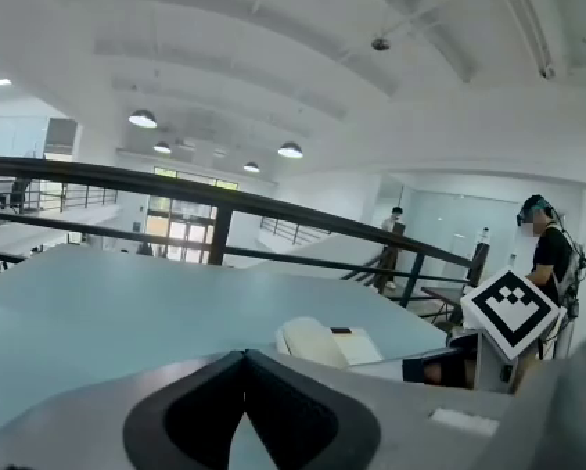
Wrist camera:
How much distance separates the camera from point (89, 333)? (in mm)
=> 206 millimeters
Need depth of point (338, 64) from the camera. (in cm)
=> 325.9 centimeters
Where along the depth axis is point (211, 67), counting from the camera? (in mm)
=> 3501 millimeters
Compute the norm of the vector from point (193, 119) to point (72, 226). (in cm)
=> 602.9 centimeters
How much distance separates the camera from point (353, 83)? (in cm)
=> 368.6 centimeters
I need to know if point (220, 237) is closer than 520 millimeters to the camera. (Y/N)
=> N
